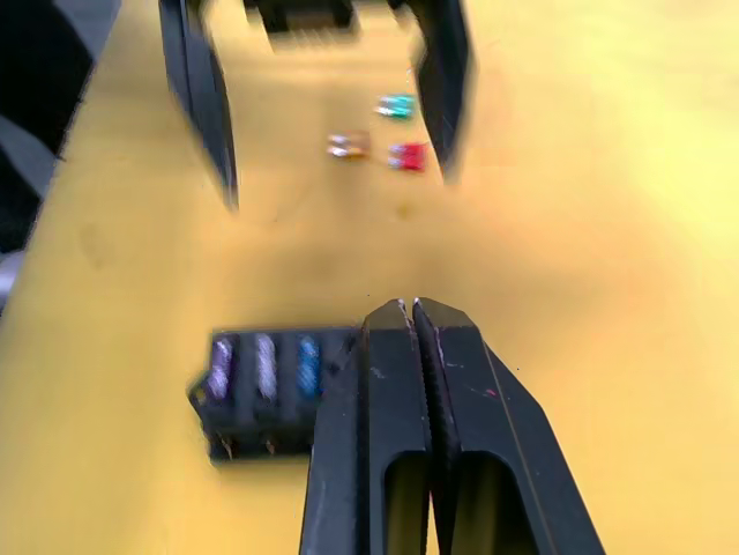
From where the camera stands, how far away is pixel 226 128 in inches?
5.89

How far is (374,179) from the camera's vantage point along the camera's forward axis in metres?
0.237

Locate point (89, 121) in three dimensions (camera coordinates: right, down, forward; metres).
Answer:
(-0.161, -0.089, 0.259)

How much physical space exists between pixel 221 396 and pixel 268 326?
48 millimetres

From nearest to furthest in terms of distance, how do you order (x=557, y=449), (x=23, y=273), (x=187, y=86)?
(x=557, y=449)
(x=187, y=86)
(x=23, y=273)

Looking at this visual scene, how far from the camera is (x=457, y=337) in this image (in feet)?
0.245

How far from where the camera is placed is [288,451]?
0.163 meters

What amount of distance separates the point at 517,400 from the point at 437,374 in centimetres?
1.2

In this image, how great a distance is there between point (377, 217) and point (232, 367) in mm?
105

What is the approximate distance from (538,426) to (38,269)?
0.232 meters

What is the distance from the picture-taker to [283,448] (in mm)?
161

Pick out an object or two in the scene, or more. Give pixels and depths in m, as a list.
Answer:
- red fuse [405,157]: 0.242 m
- yellow fuse [346,146]: 0.247 m
- green fuse [396,108]: 0.259 m

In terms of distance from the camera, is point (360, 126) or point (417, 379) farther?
point (360, 126)

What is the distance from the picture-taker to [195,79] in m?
0.144

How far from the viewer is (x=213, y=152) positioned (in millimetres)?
144

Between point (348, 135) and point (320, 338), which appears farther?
point (348, 135)

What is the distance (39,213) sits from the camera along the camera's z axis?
0.229 meters

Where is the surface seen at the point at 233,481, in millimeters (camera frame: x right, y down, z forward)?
(-49, 75, 165)
